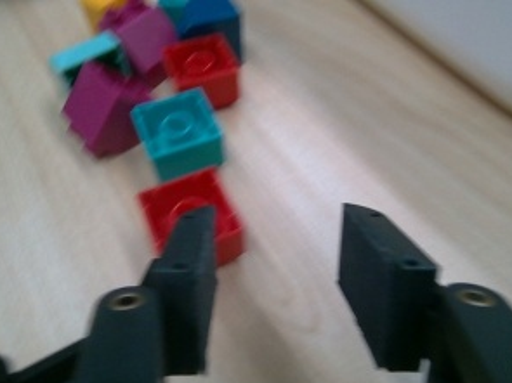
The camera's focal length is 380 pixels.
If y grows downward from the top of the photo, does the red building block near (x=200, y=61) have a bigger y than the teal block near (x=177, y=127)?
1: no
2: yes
1

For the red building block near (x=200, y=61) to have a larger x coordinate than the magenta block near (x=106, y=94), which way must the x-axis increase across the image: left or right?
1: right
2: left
1

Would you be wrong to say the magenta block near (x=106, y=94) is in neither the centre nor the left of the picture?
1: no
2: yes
2

